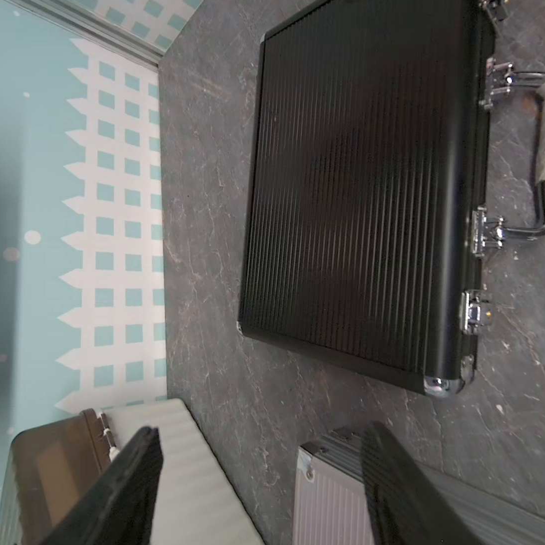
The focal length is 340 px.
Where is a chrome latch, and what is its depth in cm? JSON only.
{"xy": [476, 300], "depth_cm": 21.2}
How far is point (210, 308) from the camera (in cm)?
49.5
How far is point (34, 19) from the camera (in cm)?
59.5
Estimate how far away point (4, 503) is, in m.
0.375
